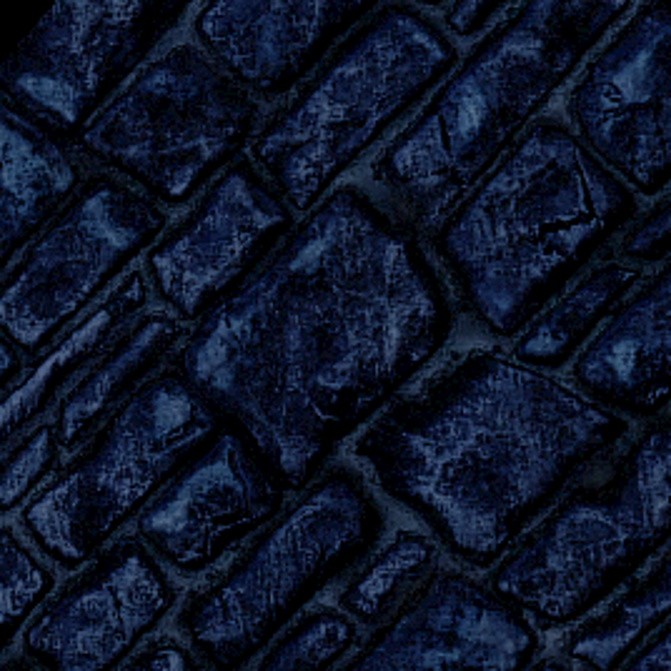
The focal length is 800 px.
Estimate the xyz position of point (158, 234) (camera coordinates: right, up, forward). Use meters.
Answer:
(-0.59, 0.34, 2.61)

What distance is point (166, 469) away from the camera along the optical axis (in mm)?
2756

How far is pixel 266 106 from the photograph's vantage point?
2.51 metres

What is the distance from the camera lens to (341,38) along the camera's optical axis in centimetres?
247

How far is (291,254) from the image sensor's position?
2607 millimetres

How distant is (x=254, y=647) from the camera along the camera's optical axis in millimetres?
2856

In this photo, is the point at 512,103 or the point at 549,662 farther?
the point at 549,662

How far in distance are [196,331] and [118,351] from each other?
27 centimetres

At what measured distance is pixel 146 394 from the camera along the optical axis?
2.71 meters

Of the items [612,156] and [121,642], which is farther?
[121,642]

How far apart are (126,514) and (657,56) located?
225cm

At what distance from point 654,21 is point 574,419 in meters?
1.26

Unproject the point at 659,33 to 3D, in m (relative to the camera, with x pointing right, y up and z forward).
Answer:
(1.00, 0.94, 2.44)

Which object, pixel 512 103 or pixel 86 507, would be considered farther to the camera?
pixel 86 507

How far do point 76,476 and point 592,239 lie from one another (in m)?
1.84

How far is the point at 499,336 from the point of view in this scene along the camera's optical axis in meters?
2.64

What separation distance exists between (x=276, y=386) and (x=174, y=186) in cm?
73

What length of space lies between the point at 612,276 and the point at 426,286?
57 centimetres

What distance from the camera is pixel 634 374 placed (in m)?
2.65

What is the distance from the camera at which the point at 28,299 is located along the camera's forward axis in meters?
2.66

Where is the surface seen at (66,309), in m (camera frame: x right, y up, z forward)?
(-0.91, 0.10, 2.66)
